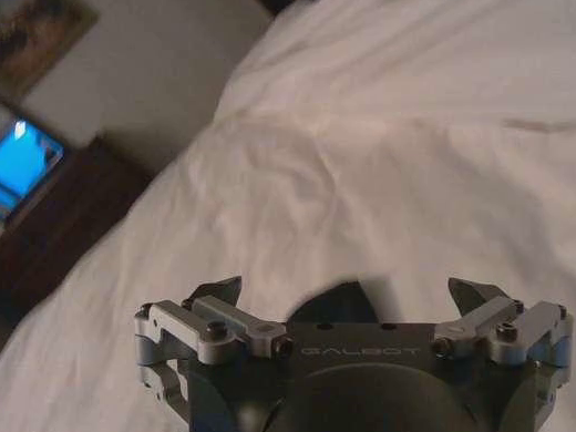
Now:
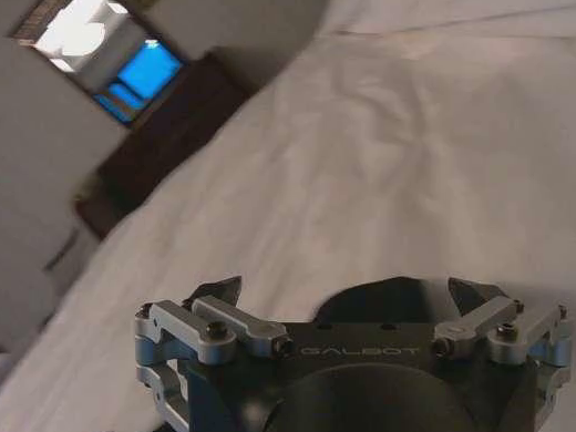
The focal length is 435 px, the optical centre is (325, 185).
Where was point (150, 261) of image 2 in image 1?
[88, 343]
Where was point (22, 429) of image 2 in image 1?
out of view
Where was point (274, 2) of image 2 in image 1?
[158, 84]
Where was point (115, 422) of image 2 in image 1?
out of view
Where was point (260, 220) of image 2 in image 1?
[209, 278]
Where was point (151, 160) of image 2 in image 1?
[35, 253]
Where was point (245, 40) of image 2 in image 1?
[132, 121]
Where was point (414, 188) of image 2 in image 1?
[339, 226]
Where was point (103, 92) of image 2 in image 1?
out of view
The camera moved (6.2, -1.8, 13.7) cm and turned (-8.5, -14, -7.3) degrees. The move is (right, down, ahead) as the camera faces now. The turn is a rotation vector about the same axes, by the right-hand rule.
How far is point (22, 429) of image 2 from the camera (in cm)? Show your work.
Match in image 1: out of view, so can't triangulate
Depth by eye ≈ 64.4 cm
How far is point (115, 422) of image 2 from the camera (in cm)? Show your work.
Match in image 1: out of view, so can't triangulate
Depth by eye ≈ 42.3 cm
